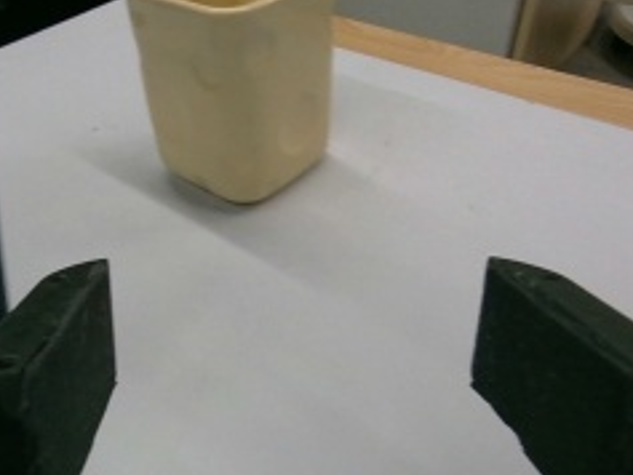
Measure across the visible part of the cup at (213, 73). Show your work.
Physical span: about 9.5 cm
Endpoints: (142, 73), (329, 73)
Apparent span = 329 - 142 = 187 px
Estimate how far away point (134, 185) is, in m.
0.343
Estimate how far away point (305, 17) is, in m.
0.268
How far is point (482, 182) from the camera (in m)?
0.319
